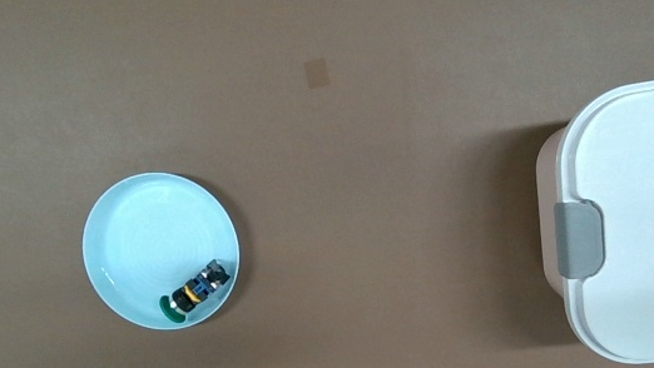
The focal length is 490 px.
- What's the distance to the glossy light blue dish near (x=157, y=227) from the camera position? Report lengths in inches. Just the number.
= 22.4
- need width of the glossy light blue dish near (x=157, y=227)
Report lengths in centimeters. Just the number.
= 18.5
